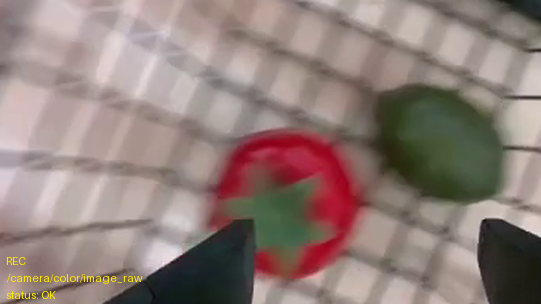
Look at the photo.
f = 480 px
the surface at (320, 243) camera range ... 195 mm
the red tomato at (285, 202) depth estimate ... 192 mm
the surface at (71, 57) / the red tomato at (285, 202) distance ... 150 mm
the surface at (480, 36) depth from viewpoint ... 256 mm
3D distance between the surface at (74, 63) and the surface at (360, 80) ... 151 mm
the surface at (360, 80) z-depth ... 259 mm
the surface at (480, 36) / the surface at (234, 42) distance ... 135 mm
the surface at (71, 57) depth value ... 268 mm
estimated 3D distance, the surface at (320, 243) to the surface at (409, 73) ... 116 mm
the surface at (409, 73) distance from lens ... 258 mm
